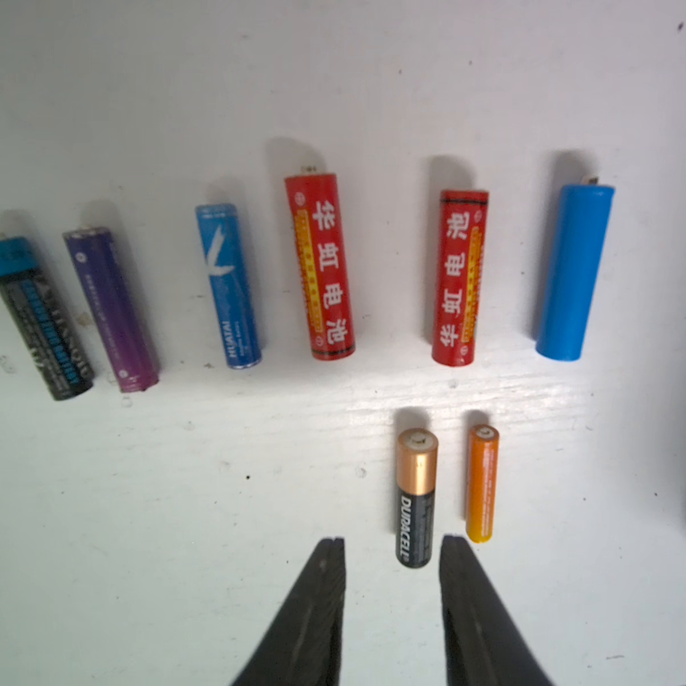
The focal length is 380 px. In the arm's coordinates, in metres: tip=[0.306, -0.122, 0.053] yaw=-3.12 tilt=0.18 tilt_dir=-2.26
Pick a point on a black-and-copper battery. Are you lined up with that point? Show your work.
Black-and-copper battery: pixel (415, 499)
Going straight down, the gripper lands at: (383, 446)
Gap right in the image ~ 0.010 m
Gap up in the image ~ -0.012 m
Image right, in the arm's axes = (cos(yaw), sin(yaw)) = (cos(-3.12), sin(-3.12)) = (-1.000, -0.022)
Image up, in the arm's axes = (-sin(yaw), cos(yaw)) = (0.022, -1.000)
Move = gap right * image right + gap up * image up = 0.010 * (-1.000, -0.022) + (-0.012) * (0.022, -1.000) = (-0.010, 0.012) m
New position = tip + move = (0.306, -0.122) + (-0.010, 0.012) = (0.296, -0.110) m
Distance to move = sqrt((-0.010)**2 + 0.012**2) = 0.016 m
Lined up (within 0.02 m)? 0.016 < 0.02, so yes
